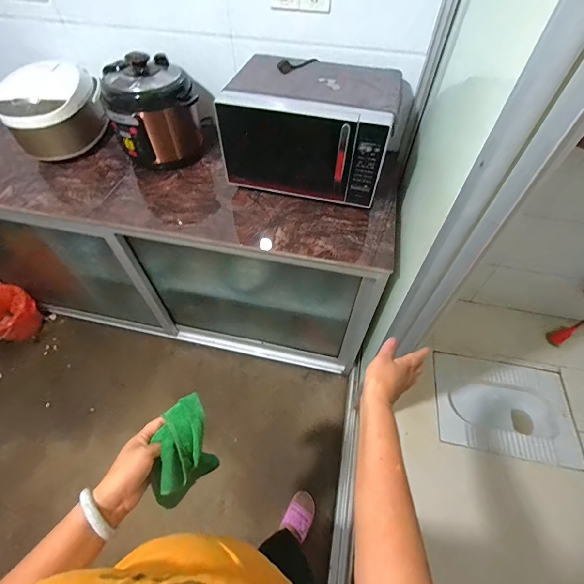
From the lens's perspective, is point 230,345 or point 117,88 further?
point 230,345

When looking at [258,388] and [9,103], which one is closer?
[9,103]

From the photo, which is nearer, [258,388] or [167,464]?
[167,464]

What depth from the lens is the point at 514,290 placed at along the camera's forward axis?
60.72 inches

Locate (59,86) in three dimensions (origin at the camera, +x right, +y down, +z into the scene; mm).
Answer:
(-717, -634, 974)

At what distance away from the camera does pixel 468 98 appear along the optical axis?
2.845 ft

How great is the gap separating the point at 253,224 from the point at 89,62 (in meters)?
1.133

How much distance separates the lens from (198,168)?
1087 millimetres

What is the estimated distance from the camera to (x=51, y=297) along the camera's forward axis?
1597 mm

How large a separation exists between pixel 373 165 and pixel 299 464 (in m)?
1.136

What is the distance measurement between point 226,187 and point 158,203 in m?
0.220

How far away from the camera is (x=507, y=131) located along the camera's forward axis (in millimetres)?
398

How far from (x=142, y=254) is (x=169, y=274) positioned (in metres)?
0.130

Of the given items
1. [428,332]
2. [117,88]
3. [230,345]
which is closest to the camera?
[428,332]

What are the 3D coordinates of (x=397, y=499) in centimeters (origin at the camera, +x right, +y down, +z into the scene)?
(12.1, 23.8, 36.2)

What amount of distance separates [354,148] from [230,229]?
1.306ft

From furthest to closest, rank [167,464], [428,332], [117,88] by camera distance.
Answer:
[117,88] → [428,332] → [167,464]

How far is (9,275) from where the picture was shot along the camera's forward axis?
1467 millimetres

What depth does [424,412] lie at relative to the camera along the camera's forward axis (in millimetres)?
1339

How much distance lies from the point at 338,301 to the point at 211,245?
0.504 m

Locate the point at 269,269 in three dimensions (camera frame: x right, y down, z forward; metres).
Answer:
(-0.083, -0.081, 1.163)

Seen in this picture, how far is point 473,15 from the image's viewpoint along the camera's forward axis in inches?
30.63

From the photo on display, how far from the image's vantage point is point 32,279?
1.514 metres
